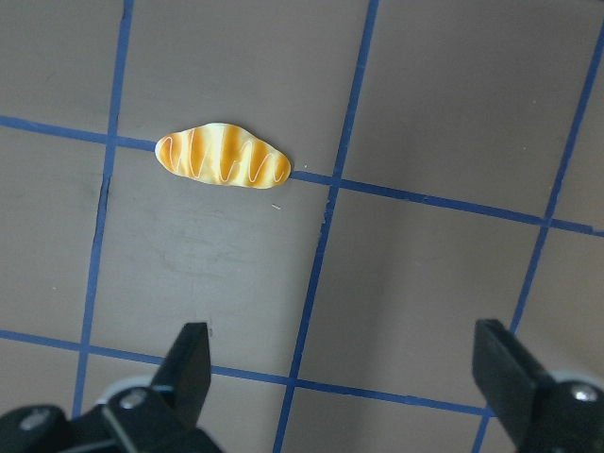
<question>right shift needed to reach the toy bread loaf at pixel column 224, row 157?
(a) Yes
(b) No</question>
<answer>b</answer>
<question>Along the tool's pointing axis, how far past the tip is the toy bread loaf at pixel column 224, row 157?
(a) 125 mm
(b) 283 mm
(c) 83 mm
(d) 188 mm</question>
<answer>b</answer>
